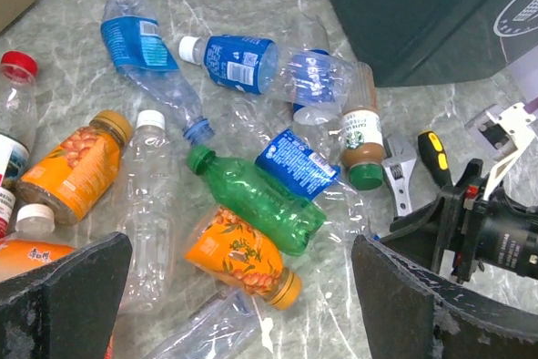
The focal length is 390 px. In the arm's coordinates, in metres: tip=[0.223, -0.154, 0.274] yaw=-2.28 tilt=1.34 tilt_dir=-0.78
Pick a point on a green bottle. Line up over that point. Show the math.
Green bottle: pixel (287, 218)
Where the gripper would land: (165, 325)
Error right in the picture ≈ 0.102 m
Error up in the picture ≈ 0.099 m
Picture right, in the arm's axes = (cos(yaw), sin(yaw)) = (cos(-2.28), sin(-2.28)) = (-0.651, -0.759)
Picture up, in the arm's axes = (-sin(yaw), cos(yaw)) = (0.759, -0.651)
Move = error right × picture right + error up × picture up = 0.102 × (-0.651, -0.759) + 0.099 × (0.759, -0.651) = (0.009, -0.142) m
New position = tip + move = (0.223, -0.154) + (0.009, -0.142) = (0.232, -0.296) m
Length of the move = √(0.009² + (-0.142)²) = 0.142 m
Lined up already (within 0.02 m)? 0.142 ≥ 0.02, so no
